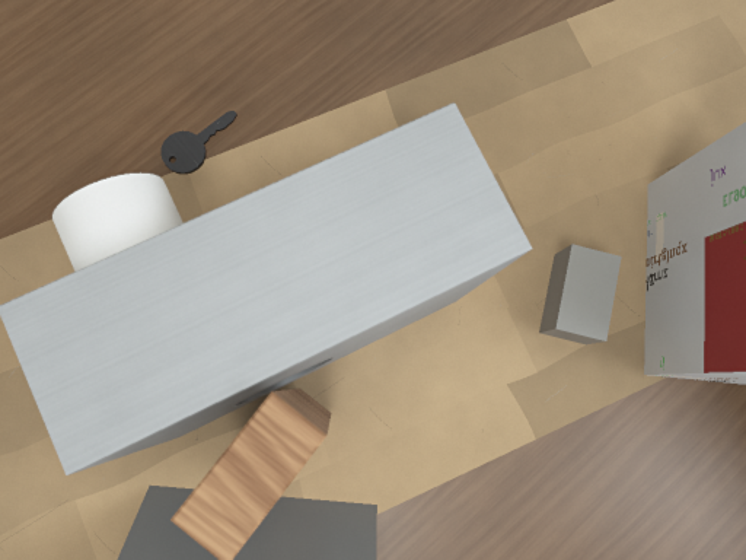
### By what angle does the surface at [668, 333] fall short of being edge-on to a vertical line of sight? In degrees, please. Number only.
0

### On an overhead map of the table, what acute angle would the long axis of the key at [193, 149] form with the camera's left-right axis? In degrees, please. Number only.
58

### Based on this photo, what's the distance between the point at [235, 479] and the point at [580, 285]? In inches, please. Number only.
8.4

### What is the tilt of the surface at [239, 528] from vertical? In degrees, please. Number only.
90

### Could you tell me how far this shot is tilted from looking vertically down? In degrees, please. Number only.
10

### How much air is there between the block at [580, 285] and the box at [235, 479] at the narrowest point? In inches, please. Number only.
4.8

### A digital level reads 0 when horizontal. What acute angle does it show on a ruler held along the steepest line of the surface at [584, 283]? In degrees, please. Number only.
0

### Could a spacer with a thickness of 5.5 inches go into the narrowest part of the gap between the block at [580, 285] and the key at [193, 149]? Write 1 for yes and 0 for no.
1

